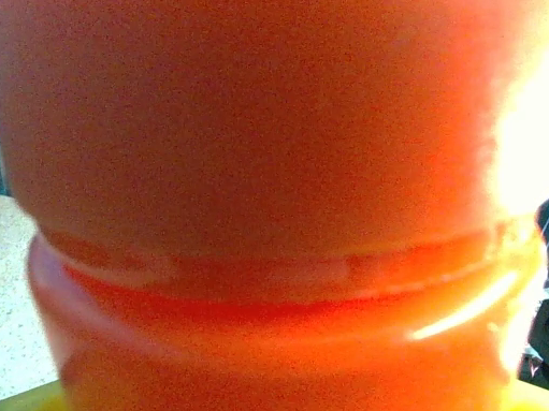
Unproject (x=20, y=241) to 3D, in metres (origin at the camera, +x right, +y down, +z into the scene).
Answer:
(-0.348, 0.051, 0.577)

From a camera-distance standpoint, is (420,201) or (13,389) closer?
(420,201)

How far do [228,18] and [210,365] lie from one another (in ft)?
0.122

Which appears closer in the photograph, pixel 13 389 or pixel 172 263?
pixel 172 263

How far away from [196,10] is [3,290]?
0.553 metres

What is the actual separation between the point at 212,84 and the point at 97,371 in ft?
0.127

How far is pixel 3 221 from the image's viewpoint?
2.017ft

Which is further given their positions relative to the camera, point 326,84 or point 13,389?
point 13,389

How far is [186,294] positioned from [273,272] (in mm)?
11

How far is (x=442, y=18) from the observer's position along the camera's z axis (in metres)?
0.044

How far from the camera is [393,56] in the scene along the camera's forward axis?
0.143ft

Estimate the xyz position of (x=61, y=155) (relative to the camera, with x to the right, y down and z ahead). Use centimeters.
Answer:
(-2.5, -0.6, 5.0)

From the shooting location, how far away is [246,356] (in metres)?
0.047

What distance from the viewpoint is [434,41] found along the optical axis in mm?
44

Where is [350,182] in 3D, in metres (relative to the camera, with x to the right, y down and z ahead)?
(0.008, -0.002, 0.046)

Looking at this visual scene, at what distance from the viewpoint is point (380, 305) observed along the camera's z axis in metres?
0.051

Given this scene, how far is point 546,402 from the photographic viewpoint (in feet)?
0.215

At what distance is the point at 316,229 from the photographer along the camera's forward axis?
0.047 meters

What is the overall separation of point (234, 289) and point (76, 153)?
0.024m

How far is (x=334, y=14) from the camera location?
42 mm

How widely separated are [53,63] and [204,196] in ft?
0.072
